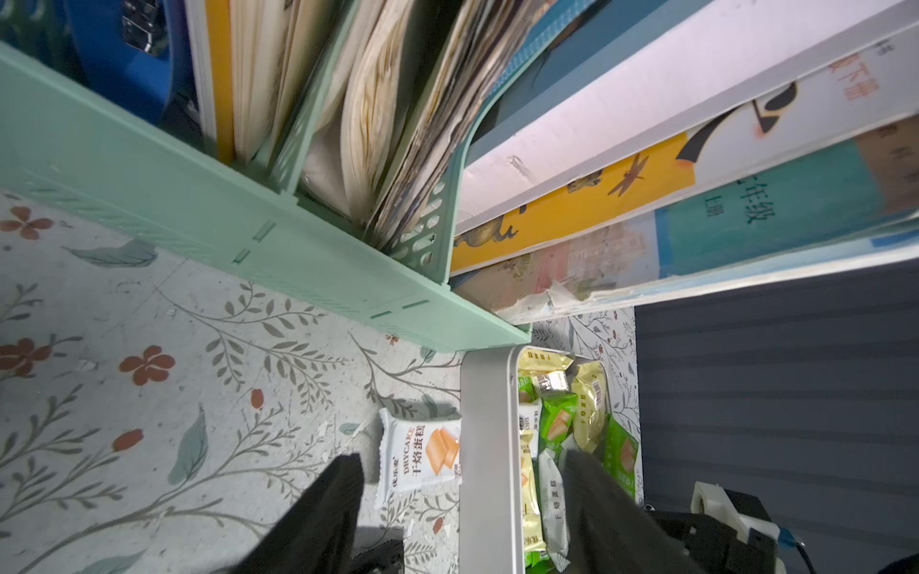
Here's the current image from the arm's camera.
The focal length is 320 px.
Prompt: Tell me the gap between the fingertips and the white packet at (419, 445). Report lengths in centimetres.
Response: 14.1 centimetres

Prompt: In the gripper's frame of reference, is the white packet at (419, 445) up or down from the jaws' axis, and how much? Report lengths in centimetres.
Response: down 10.5 centimetres

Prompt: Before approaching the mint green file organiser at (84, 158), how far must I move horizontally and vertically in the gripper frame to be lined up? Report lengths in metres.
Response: left 0.122 metres, then up 0.076 metres

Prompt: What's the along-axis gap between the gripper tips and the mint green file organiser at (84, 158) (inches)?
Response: 1.9 inches

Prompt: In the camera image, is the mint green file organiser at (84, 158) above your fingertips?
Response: yes

